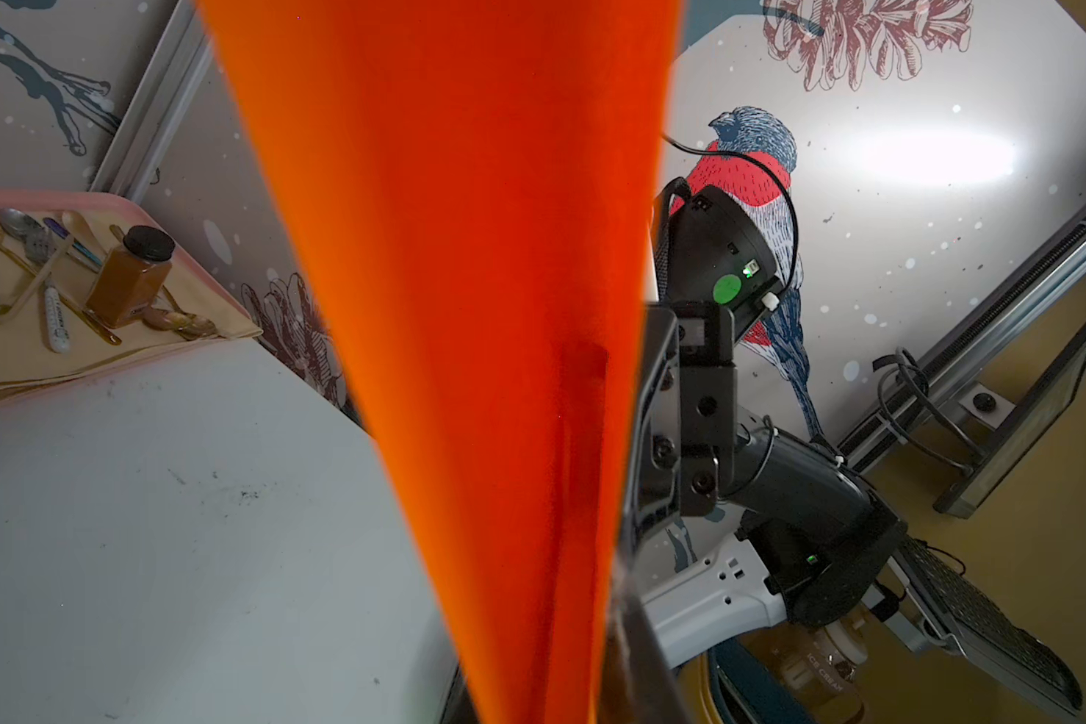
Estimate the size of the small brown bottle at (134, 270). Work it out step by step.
True size: about 11.5 cm
Edges: (105, 324), (157, 229)
Apparent size = sqrt((157 - 105)^2 + (324 - 229)^2) = 108 px
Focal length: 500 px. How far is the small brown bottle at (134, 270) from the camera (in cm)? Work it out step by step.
Depth = focal length * true size / apparent size = 500 * 11.5 / 108 = 53.2 cm
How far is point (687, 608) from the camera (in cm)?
43.7
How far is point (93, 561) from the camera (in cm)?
39.7
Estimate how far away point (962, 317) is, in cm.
65.1
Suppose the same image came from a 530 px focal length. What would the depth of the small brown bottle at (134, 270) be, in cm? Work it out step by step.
Depth = focal length * true size / apparent size = 530 * 11.5 / 108 = 56.4 cm
